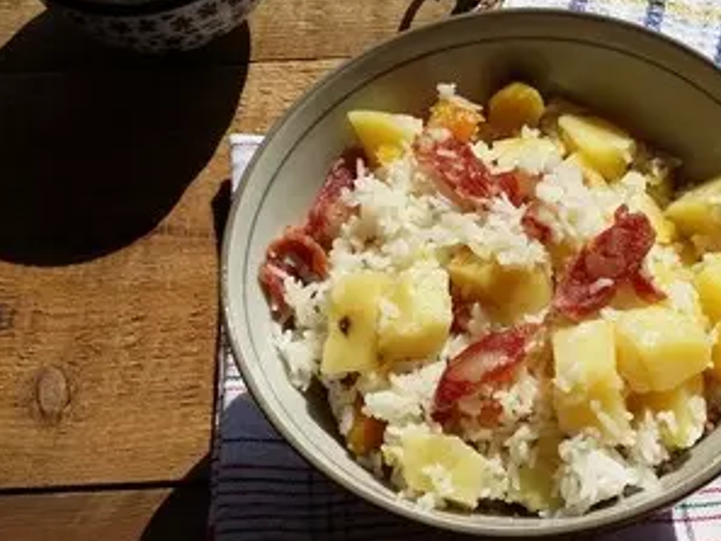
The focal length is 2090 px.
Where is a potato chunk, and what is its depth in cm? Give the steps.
Pixel: (588, 379)
Endpoints: (578, 326), (600, 435)
Span in pixels = √((600 − 578)² + (435 − 326)²) = 111 px
Actual span ≈ 3.6 cm
Distance = focal length × actual span ÷ span in pixels = 2090 × 3.6 ÷ 111 = 67.8 cm
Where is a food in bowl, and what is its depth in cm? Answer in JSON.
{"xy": [515, 302], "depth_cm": 71.5}
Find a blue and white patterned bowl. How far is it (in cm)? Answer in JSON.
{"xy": [171, 15], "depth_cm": 82.6}
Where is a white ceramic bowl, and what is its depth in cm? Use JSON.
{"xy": [610, 88], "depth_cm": 76.3}
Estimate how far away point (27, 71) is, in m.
0.885
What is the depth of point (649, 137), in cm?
77.1
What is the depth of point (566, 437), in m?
0.694
